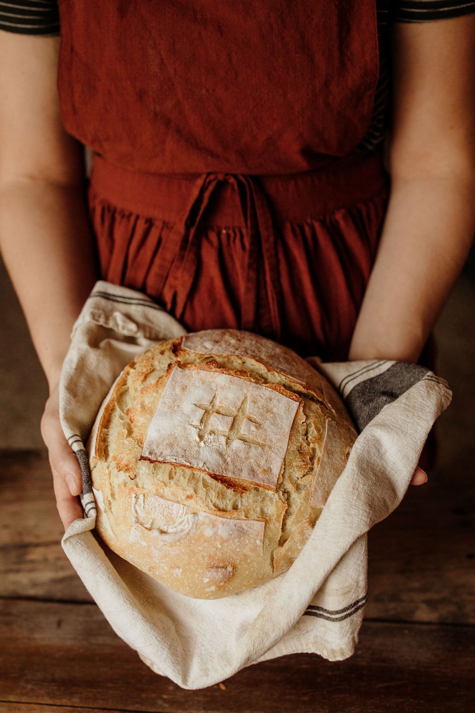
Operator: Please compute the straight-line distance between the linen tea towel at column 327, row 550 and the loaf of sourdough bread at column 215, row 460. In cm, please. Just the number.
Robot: 11.6
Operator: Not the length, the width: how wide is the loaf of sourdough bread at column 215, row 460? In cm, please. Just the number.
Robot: 22.4
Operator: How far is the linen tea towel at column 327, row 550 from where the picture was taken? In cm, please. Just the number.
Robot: 53.9
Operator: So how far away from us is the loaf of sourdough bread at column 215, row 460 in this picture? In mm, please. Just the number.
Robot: 567
